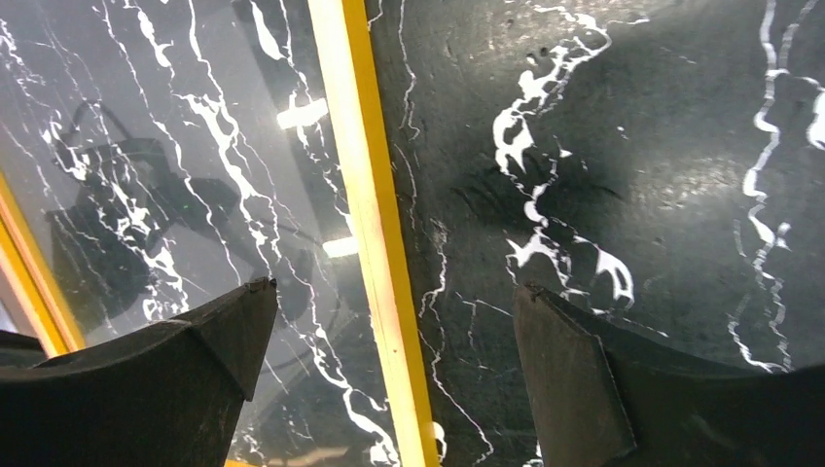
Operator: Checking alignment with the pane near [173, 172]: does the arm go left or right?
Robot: Left.
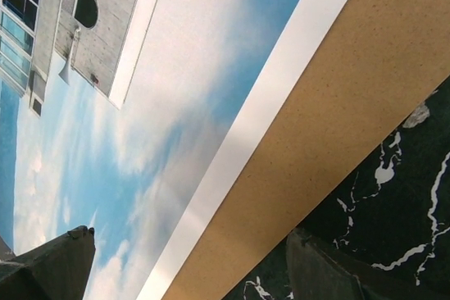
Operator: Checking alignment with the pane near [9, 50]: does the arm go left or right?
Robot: Left.
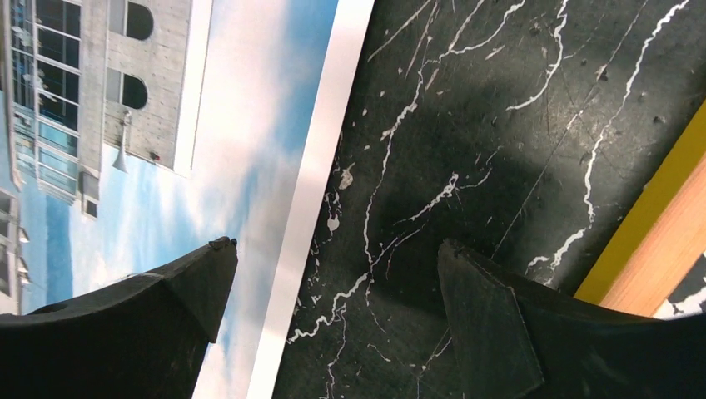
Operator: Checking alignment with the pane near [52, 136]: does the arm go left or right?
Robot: Left.
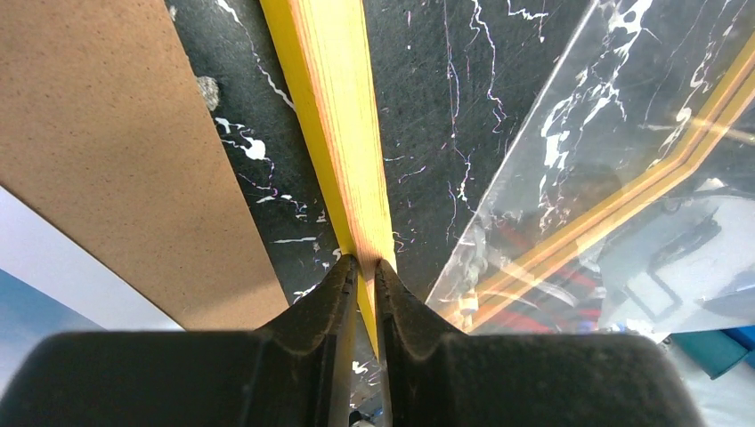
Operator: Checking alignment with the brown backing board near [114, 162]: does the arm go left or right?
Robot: Left.
